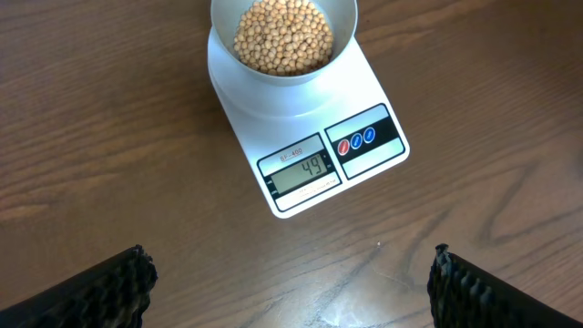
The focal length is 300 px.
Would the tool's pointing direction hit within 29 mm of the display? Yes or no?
no
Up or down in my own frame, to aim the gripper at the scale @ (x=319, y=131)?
In the gripper frame, pointing straight at the scale @ (x=319, y=131) requires the gripper to move down.
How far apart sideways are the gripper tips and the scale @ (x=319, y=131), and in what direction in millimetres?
The lateral offset of the scale from the gripper fingertips is 25 mm right.
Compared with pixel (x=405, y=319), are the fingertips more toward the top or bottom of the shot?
The fingertips are closer to the top edge than pixel (x=405, y=319).
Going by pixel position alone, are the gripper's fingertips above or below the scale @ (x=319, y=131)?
In the image, the gripper's fingertips are below the scale @ (x=319, y=131).
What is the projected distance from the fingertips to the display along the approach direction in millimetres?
Moving straight along its axis, the tool tip reaches the level of the display after 185 mm.
